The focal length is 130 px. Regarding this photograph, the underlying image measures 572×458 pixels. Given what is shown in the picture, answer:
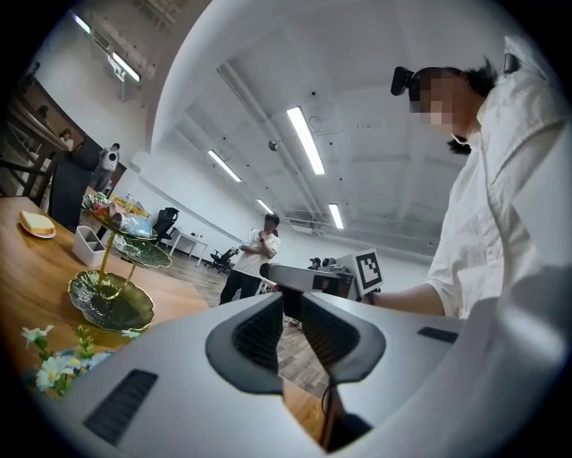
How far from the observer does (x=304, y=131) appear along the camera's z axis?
162.7cm

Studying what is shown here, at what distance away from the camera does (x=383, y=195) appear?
3.153 meters

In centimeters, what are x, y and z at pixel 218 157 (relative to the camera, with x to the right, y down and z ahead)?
(-180.0, -182.6, 302.3)

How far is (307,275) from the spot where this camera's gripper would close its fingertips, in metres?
0.069

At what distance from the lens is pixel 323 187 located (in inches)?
150.17

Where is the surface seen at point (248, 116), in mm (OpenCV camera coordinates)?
(-806, -2284, 2232)

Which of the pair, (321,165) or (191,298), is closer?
(191,298)

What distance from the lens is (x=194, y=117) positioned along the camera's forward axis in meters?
2.412

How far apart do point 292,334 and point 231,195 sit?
4.980 metres

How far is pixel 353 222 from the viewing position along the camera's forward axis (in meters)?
4.830

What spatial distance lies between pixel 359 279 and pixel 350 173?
3472 millimetres

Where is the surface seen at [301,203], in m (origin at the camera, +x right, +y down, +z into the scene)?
(0.481, -0.923, 4.877)

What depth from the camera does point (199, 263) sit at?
160.39 inches

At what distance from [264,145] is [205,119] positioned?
1.791m

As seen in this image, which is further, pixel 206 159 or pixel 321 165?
pixel 206 159

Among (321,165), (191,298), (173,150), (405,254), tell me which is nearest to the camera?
(191,298)

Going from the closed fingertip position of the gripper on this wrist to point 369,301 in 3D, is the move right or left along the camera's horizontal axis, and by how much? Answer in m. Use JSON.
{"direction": "right", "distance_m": 0.139}

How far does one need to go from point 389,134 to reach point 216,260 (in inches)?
234.24

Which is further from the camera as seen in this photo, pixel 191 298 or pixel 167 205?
pixel 167 205

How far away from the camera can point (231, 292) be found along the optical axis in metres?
1.482

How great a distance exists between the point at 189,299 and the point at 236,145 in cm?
394.8

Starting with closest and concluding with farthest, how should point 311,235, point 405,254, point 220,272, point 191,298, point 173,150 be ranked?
1. point 191,298
2. point 173,150
3. point 405,254
4. point 220,272
5. point 311,235

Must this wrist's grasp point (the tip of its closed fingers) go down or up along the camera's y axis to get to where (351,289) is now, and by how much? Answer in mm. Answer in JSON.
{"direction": "down", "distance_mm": 34}

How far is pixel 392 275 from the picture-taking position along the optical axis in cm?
365.0

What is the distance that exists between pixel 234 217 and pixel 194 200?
1757 millimetres

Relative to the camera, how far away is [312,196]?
411.2cm

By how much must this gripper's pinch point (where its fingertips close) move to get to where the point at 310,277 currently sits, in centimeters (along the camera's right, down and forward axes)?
(2.2, 1.3, 6.5)
